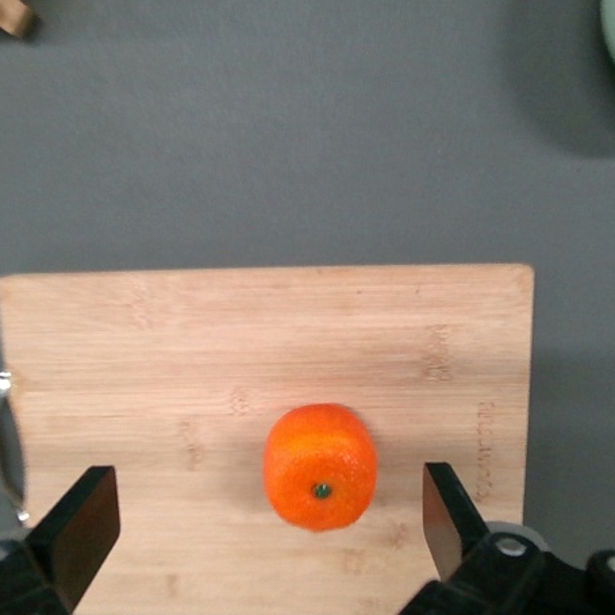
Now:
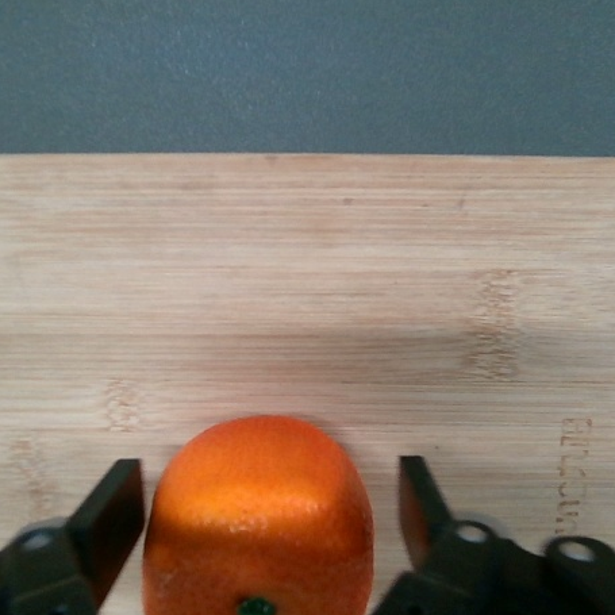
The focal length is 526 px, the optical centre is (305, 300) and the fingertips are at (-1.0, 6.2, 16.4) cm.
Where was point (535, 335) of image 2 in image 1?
[460, 358]
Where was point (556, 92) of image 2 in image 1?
[468, 229]
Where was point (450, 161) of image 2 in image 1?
[411, 270]
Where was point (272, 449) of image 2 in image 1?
[325, 418]
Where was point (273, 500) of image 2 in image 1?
[329, 439]
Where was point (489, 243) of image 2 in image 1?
[433, 311]
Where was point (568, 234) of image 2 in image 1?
[474, 305]
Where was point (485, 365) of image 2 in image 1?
[434, 375]
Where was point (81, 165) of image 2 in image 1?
[221, 277]
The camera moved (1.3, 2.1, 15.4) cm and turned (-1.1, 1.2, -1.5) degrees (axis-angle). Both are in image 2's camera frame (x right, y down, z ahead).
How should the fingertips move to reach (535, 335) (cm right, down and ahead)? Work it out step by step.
Match in image 1: (460, 358)
Lens distortion: small
Without the rotation = (460, 358) rotated by (1.1, -1.2, 1.5) degrees = (446, 351)
Parallax in x = 446 - 535 = -89 px
Pixels from centre = 446 - 305 = 141 px
Depth = (focal length * move right - pixels from centre * move ahead) / parallax = (526 * 1.3 - 141 * 15.4) / (-89) = (683.8 - 2171.4) / (-89) = -1487.6 / (-89) = 16.7 cm
Right of the camera = (x - centre x) * depth / focal length = (535 - 305) * 16.7 / 526 = 7.3 cm
Down from the camera = (y - centre y) * depth / focal length = (335 - 300) * 16.7 / 526 = 1.1 cm
Offset = (right, down, depth) - fingertips = (7.3, 1.1, 16.7) - (-1.0, 6.2, 16.4) = (8.3, -5.1, 0.3) cm
Is that point where the fingertips would close? no
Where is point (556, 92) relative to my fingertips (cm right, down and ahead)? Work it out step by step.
Match in image 1: (468, 229)
Lens distortion: small
Without the rotation = (468, 229) rotated by (1.1, -1.2, 1.5) degrees = (458, 223)
Parallax in y = 223 - 92 = 131 px
Pixels from centre = 223 - 300 = -77 px
Depth = (focal length * move down - pixels from centre * move ahead) / parallax = (526 * 2.1 - (-77) * 15.4) / 131 = (1104.6 - (-1185.8)) / 131 = 2290.4 / 131 = 17.5 cm
Right of the camera = (x - centre x) * depth / focal length = (556 - 305) * 17.5 / 526 = 8.4 cm
Down from the camera = (y - centre y) * depth / focal length = (92 - 300) * 17.5 / 526 = -6.9 cm
Offset = (right, down, depth) - fingertips = (8.4, -6.9, 17.5) - (-1.0, 6.2, 16.4) = (9.4, -13.1, 1.1) cm
Is that point where the fingertips would close? no
